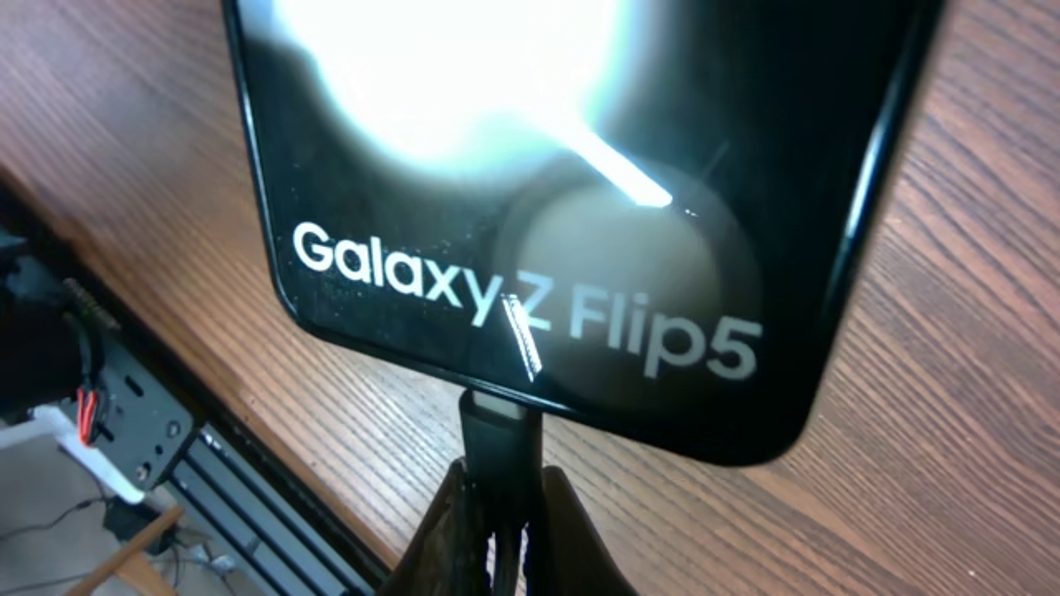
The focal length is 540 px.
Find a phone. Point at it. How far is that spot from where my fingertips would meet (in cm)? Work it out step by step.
Where the fingertips would meet: at (523, 493), depth: about 9.5 cm
Phone: at (572, 179), depth: about 5.1 cm
Ahead = object depth - fingertip depth = 5.1 - 9.5 = -4.4 cm
Right of the fingertips: about 0.5 cm
Down from the fingertips: about -4.6 cm
Distance = sqrt(ahead^2 + right^2 + down^2) = sqrt((-4.4)^2 + 0.5^2 + (-4.6)^2) = 6.4 cm
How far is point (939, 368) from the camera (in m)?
0.23
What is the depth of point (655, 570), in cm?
28.0
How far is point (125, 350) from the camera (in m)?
0.32
